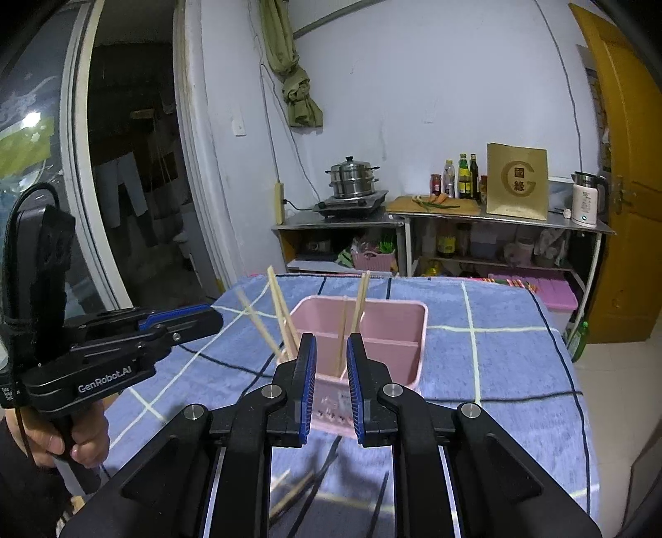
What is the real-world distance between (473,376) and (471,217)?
33.30 inches

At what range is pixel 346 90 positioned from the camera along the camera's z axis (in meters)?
1.312

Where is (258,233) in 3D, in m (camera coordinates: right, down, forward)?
(-0.387, -0.243, 1.349)

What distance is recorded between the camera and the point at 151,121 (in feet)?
6.625

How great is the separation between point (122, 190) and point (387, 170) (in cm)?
256.8

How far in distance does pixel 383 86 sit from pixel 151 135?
2.690 meters

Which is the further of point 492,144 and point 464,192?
point 464,192

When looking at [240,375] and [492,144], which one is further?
[492,144]

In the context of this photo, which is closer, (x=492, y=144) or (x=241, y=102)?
(x=492, y=144)

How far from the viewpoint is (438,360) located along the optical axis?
13.74 inches

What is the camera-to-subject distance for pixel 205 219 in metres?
1.211

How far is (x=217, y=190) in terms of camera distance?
3.680 ft

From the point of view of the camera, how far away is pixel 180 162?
7.690 ft

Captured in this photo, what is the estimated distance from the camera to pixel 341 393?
0.233 meters

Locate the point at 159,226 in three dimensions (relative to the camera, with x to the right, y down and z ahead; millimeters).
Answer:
(-2343, -714, 2899)

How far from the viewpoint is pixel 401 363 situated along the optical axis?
0.811ft

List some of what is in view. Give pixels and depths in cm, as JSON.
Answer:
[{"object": "pink divided utensil holder", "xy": [397, 327], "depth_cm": 28.3}, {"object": "dark doorway", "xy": [133, 186], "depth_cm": 190.0}]

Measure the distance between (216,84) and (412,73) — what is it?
110.3 centimetres
